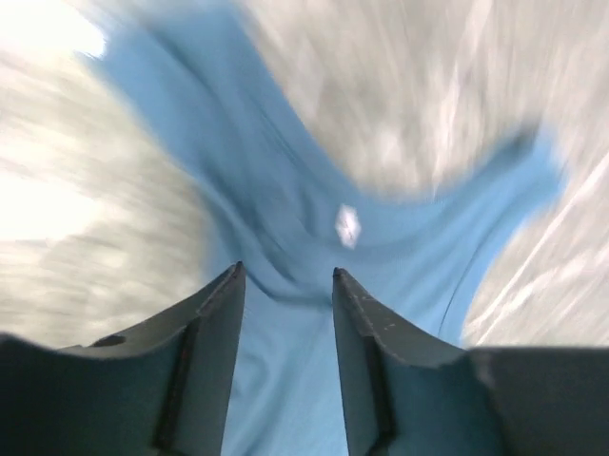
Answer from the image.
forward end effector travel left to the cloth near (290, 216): 2.5 inches
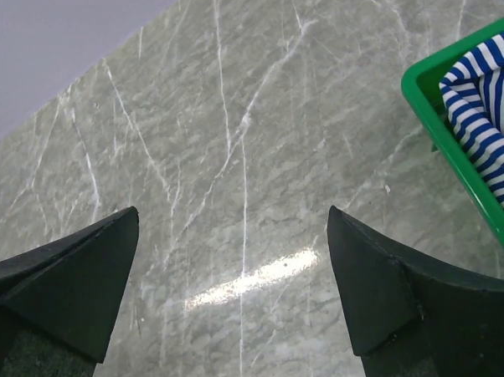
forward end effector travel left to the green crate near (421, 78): 6.4 inches
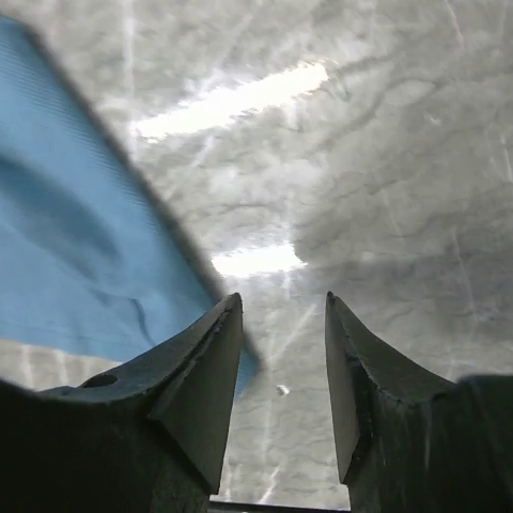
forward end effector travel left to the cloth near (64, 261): 1.9 inches
